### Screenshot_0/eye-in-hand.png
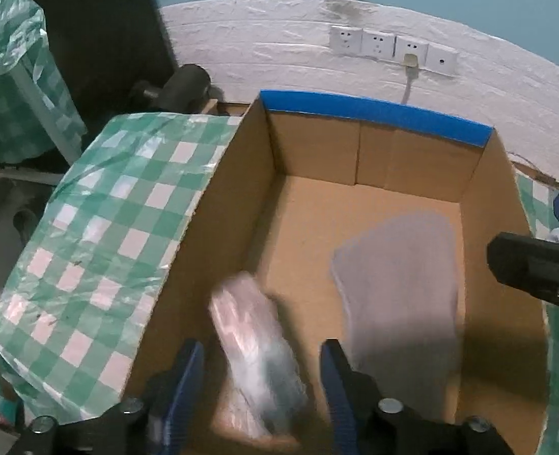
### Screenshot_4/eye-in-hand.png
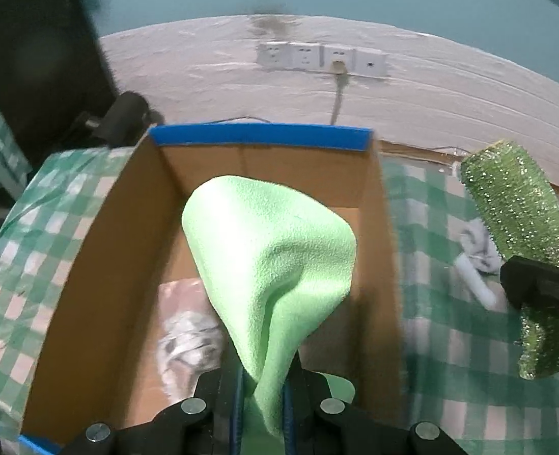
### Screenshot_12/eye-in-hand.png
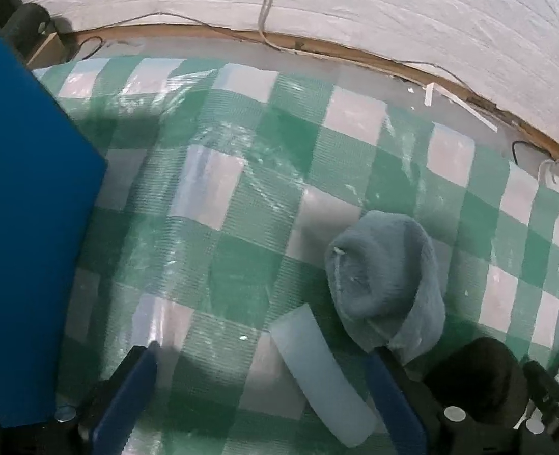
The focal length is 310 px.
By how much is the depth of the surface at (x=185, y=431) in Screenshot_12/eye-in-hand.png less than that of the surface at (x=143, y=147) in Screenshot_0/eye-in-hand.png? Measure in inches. 11 in
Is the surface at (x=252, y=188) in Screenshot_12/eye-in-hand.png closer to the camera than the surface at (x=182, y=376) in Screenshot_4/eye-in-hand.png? yep
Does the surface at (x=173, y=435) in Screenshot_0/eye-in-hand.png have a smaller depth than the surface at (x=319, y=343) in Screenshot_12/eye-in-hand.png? yep
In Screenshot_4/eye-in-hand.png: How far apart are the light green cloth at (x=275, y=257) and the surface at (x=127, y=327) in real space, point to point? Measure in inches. ~9 in
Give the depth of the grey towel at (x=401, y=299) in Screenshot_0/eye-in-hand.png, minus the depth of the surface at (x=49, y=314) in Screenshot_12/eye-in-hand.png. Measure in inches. 5 in
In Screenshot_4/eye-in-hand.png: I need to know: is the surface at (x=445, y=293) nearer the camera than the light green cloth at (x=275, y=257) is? nope
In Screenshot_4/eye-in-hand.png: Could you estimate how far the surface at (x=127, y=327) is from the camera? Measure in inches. ~10 in
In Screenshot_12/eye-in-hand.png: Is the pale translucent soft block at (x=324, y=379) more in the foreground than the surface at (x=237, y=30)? yep
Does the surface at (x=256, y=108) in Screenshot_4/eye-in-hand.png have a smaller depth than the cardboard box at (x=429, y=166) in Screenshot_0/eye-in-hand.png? nope
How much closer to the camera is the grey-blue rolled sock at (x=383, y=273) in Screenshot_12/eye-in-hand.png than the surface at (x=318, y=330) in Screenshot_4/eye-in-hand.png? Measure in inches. 6 in
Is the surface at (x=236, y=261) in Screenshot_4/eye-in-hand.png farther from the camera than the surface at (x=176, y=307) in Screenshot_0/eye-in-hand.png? nope
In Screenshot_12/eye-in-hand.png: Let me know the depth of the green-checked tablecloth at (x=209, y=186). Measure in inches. ~5 in
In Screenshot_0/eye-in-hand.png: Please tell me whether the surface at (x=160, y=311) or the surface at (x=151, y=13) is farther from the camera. the surface at (x=151, y=13)
